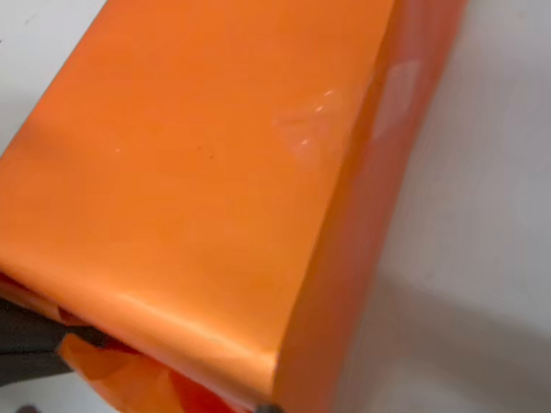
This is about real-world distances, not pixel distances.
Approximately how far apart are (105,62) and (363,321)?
0.13 meters

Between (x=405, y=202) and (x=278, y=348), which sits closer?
(x=278, y=348)

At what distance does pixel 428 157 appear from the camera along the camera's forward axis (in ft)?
0.72

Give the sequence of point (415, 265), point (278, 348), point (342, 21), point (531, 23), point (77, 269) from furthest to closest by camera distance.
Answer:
point (531, 23) → point (415, 265) → point (342, 21) → point (77, 269) → point (278, 348)

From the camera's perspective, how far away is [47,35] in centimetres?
35.4

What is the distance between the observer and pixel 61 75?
18.9 cm

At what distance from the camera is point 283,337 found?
121 mm

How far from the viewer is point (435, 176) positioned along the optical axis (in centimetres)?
21.4

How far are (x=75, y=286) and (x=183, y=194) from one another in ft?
0.14

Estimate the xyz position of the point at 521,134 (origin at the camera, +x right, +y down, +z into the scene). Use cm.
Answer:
(8.9, -2.7, 21.4)

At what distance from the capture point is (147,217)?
0.14 metres

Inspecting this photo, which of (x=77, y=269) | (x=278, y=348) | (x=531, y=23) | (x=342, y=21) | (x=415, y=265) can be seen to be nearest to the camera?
(x=278, y=348)

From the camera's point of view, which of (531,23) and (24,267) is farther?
(531,23)

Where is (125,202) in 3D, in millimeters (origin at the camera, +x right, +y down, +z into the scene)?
(-47, -1, 147)

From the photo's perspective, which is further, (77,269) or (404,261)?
(404,261)

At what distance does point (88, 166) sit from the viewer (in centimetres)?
15.9

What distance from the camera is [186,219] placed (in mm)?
139

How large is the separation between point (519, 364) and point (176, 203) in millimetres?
116

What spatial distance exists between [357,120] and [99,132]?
0.283 ft

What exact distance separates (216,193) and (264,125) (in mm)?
25

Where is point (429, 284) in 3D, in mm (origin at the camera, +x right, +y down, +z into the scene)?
(51, 25, 197)

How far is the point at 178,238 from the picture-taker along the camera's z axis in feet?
0.45

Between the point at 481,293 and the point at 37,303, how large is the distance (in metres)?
0.15
